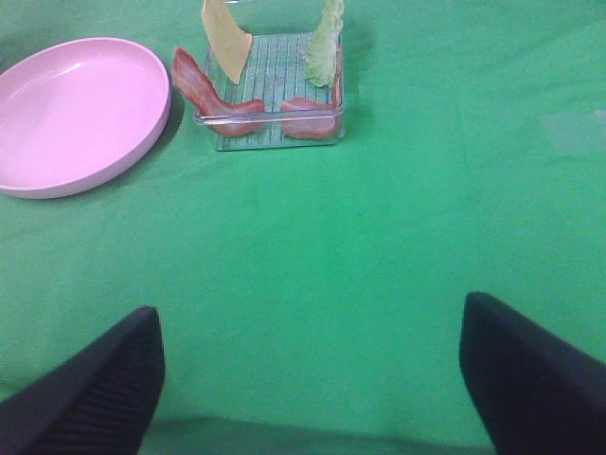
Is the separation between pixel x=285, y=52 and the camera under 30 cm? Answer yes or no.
No
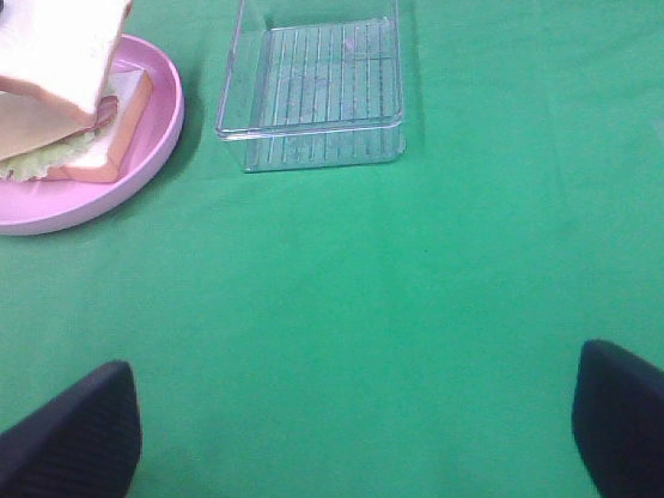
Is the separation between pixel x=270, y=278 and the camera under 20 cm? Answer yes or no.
No
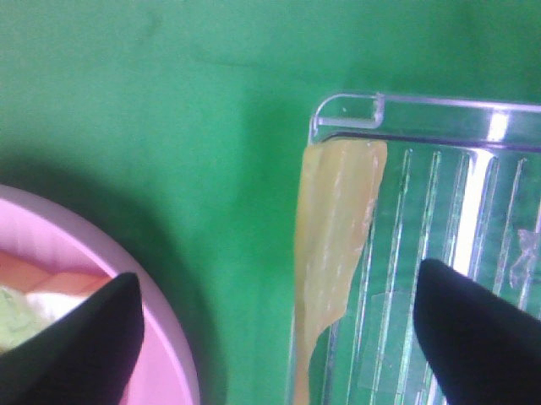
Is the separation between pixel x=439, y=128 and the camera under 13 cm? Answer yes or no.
No
